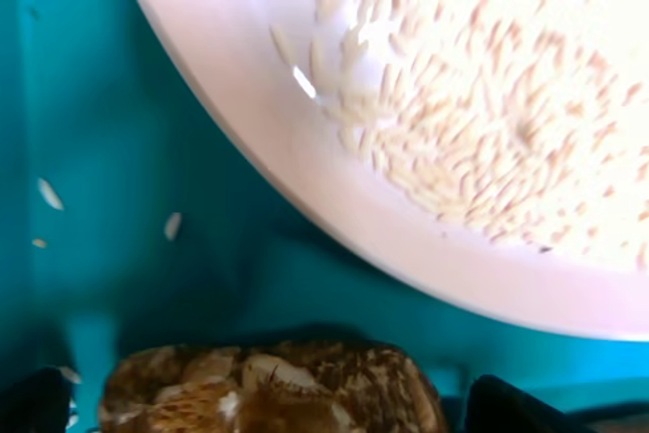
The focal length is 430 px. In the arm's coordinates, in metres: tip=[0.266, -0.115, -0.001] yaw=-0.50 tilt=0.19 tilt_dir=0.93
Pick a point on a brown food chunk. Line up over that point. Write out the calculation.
Brown food chunk: pixel (267, 408)
Going straight down, the gripper lands at: (264, 393)
Offset right in the image ≈ 0.000 m
Offset up in the image ≈ 0.006 m (measured parallel to the ground, though from here the point appears below the landing spot)
Image right, in the arm's axes = (cos(yaw), sin(yaw)) = (cos(-0.50), sin(-0.50)) = (0.878, -0.479)
Image up, in the arm's axes = (-sin(yaw), cos(yaw)) = (0.479, 0.878)
Move = offset right · image right + offset up · image up = 0.000 · (0.878, -0.479) + 0.006 · (0.479, 0.878) = (0.003, 0.005) m
Target = tip + move = (0.266, -0.115) + (0.003, 0.005) = (0.269, -0.110) m
Length of the move = √(0.003² + 0.005²) = 0.006 m
Lined up already (within 0.02 m)? 0.006 < 0.02, so yes
